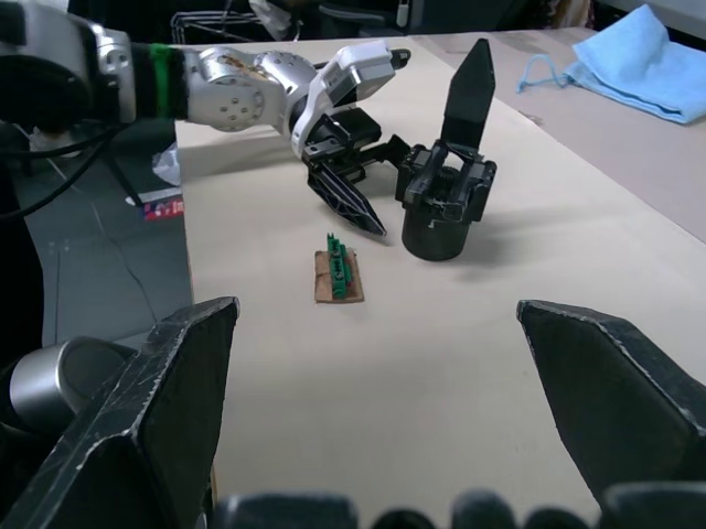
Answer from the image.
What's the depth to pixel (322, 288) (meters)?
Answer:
about 0.275 m
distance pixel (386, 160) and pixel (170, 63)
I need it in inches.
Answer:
about 7.2 in
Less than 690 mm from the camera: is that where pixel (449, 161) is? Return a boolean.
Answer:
true
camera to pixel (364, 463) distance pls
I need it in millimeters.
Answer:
about 194 mm
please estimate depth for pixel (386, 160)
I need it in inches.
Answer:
about 14.5 in
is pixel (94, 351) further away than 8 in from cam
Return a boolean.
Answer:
true
